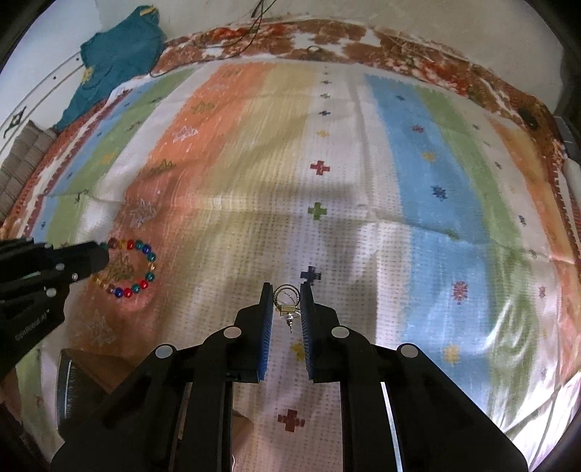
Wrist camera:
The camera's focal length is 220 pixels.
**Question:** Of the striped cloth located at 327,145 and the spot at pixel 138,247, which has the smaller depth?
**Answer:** the spot at pixel 138,247

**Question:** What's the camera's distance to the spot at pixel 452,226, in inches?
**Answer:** 7.3 in

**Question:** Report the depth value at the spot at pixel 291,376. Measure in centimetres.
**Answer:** 13.5 cm

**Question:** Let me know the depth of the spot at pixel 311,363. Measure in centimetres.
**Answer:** 6.9 cm

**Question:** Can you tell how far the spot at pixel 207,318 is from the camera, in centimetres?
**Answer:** 15.8 cm

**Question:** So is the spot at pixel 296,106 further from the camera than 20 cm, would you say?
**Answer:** yes

